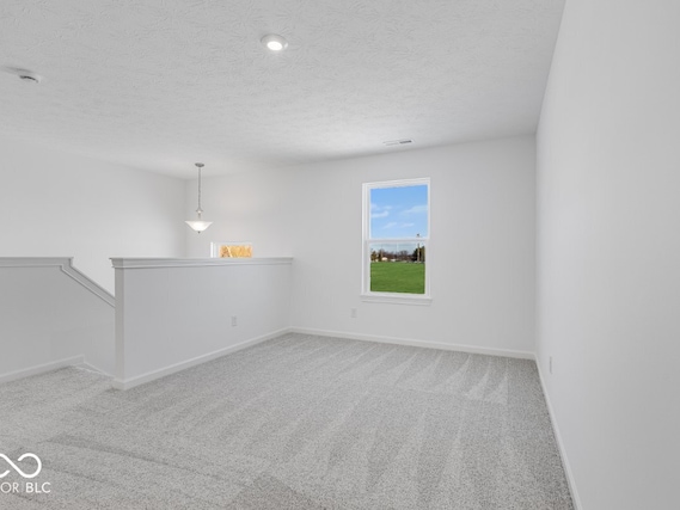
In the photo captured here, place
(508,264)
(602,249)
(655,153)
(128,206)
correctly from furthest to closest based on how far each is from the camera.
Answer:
(128,206)
(508,264)
(602,249)
(655,153)

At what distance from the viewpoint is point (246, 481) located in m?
1.84

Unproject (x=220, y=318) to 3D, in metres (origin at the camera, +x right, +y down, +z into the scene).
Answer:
(-1.41, 0.74, 4.14)

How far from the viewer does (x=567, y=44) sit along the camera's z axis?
6.37 feet

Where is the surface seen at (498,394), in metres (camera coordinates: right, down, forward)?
(1.35, 1.19, 2.99)

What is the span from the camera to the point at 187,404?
2.77 m

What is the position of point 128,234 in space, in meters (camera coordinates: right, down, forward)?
(-3.37, -0.32, 5.62)

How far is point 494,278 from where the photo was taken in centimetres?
417

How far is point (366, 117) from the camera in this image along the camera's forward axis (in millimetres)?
3557

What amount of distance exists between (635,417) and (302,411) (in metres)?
2.16

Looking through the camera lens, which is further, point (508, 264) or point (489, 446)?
point (508, 264)

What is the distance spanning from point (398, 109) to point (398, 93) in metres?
0.32

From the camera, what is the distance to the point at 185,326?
369 cm

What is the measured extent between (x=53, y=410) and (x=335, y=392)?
7.03 feet

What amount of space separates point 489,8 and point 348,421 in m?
2.76

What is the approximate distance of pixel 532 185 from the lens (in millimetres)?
3994

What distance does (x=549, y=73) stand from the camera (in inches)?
106

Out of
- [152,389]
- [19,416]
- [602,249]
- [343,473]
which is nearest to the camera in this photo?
[602,249]

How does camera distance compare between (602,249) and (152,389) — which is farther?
(152,389)

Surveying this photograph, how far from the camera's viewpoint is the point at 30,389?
303cm

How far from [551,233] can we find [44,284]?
458cm

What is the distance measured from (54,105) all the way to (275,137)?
6.90 feet

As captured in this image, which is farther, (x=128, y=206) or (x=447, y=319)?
(x=128, y=206)
